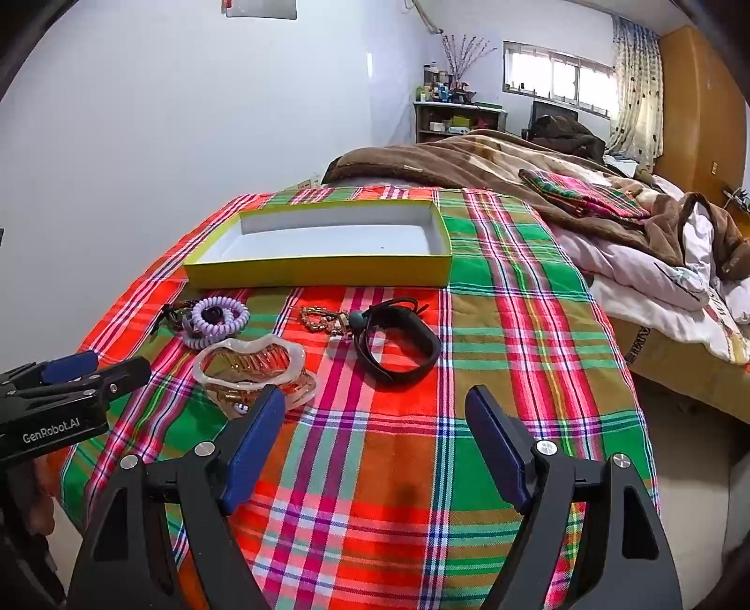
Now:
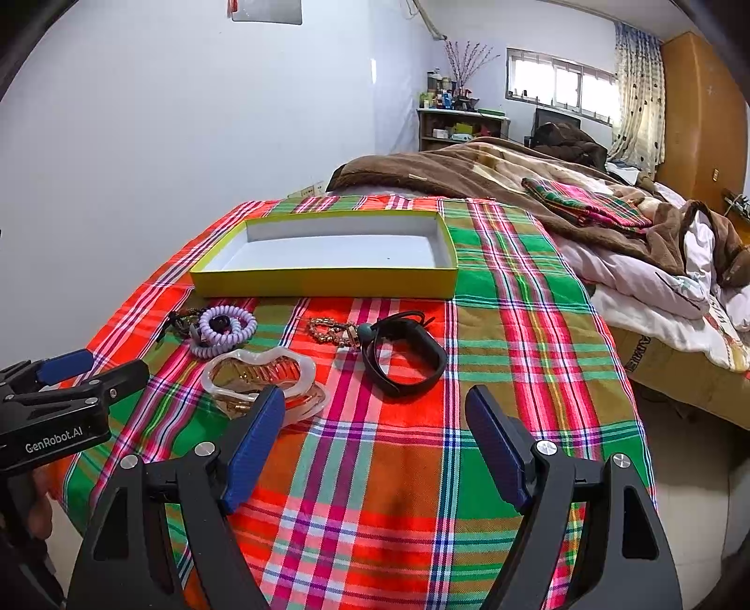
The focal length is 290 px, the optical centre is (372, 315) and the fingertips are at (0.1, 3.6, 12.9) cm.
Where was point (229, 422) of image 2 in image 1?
[224, 418]
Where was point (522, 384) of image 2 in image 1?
[519, 372]
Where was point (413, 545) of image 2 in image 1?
[406, 538]
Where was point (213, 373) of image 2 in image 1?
[204, 363]
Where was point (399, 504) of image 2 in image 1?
[391, 495]
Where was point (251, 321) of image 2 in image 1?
[243, 311]
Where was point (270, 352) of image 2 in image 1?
[261, 340]
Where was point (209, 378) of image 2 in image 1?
[200, 369]
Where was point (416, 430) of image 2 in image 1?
[410, 419]
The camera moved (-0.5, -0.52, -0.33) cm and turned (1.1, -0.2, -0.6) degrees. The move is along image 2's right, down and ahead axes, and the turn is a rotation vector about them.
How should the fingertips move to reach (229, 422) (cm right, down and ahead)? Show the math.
Same point in image 1: (224, 418)
Lens distortion: too large to triangulate
Depth by eye ≈ 17.6 cm
Right of the camera ≈ -10.1 cm
Down from the camera ≈ 7.5 cm
From the fingertips = (right, down, depth) - fingertips = (-10.1, 7.5, 17.6) - (0.1, 3.6, 12.9) = (-10.2, 3.9, 4.7) cm
If I closed now, would that point be between the fingertips? no
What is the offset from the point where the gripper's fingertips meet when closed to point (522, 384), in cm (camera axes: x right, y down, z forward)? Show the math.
Same point in image 1: (519, 372)
Lens distortion: too large to triangulate
Depth by eye ≈ 18.9 cm
Right of the camera ≈ 11.1 cm
Down from the camera ≈ 5.1 cm
From the fingertips = (right, down, depth) - fingertips = (11.1, 5.1, 18.9) - (0.1, 3.6, 12.9) = (11.0, 1.5, 6.0) cm
If I closed now, would that point be between the fingertips? no
